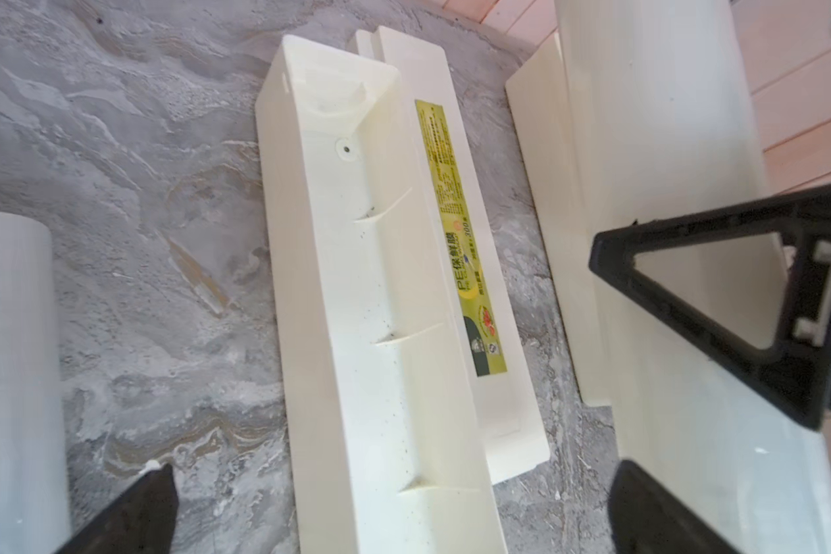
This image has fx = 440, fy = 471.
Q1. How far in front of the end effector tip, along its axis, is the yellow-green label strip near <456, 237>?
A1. 222 mm

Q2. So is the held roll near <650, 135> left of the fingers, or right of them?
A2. right

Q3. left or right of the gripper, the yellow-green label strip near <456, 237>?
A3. right

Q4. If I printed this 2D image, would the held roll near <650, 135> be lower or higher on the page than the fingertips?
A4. higher

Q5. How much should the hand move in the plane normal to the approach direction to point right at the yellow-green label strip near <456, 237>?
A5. right 48 mm, down 60 mm

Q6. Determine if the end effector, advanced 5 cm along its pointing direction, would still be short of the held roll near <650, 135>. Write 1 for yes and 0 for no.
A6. 1

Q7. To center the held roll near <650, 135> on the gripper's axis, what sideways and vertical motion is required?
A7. right 107 mm, up 39 mm

